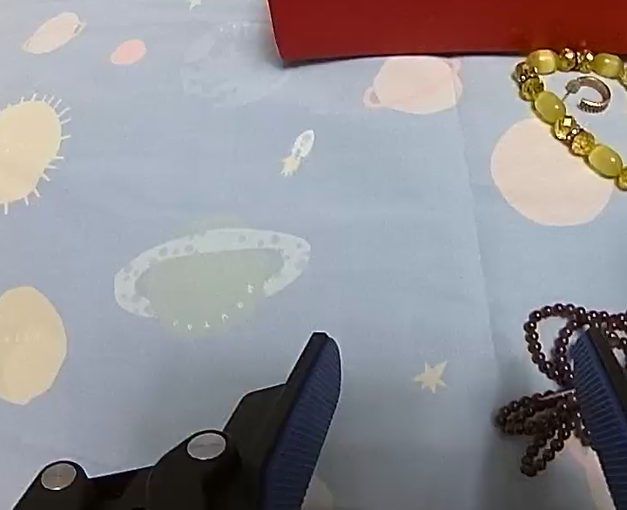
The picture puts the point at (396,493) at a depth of 0.144 m.
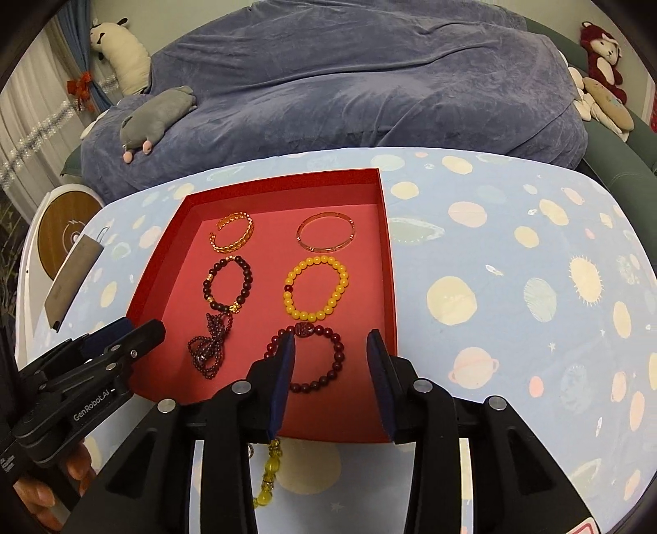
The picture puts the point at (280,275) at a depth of 0.245 m.
